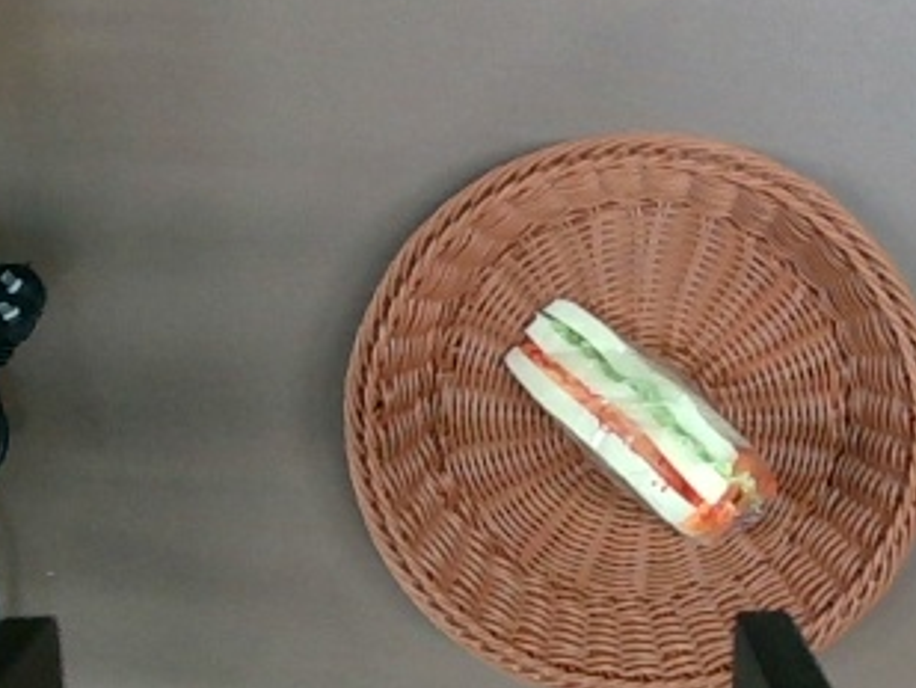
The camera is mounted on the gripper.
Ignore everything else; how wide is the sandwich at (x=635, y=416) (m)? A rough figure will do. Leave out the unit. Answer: 0.05
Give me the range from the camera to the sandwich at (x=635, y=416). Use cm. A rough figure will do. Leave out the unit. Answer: 54
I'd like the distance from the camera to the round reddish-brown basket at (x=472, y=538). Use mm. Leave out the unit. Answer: 620
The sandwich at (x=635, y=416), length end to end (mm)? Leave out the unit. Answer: 143
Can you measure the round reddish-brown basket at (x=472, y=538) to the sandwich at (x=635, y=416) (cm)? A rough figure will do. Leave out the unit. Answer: 14
